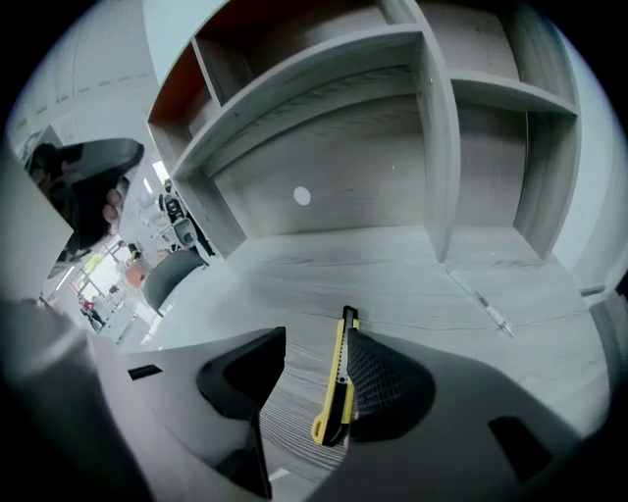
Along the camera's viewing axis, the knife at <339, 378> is 12.6 centimeters out.
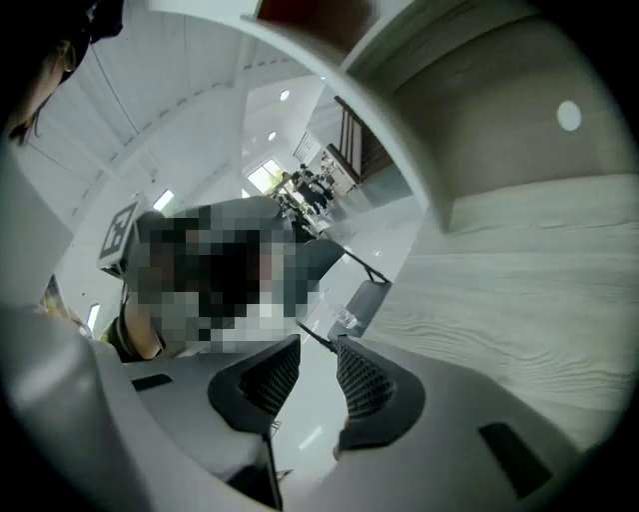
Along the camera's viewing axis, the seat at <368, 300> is 71.8 centimeters out.
